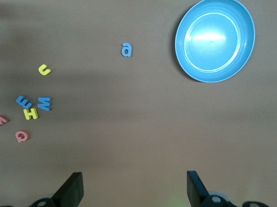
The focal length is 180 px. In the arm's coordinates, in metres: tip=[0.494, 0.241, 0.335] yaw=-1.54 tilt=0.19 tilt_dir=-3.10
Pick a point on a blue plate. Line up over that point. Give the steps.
Blue plate: pixel (215, 40)
Spot straight below the gripper: (141, 94)
Gap right in the picture ≈ 0.189 m
Gap up in the picture ≈ 0.139 m
Picture right, in the arm's axes = (cos(yaw), sin(yaw)) = (cos(-1.54), sin(-1.54)) = (0.031, -1.000)
Picture up, in the arm's axes = (-sin(yaw), cos(yaw)) = (1.000, 0.031)
Move = gap right × picture right + gap up × picture up = 0.189 × (0.031, -1.000) + 0.139 × (1.000, 0.031) = (0.145, -0.185) m
New position = tip + move = (0.494, 0.241) + (0.145, -0.185) = (0.639, 0.056) m
Length of the move = √(0.145² + (-0.185)²) = 0.235 m
Lined up before the move (within 0.02 m)? 0.235 ≥ 0.02, so no
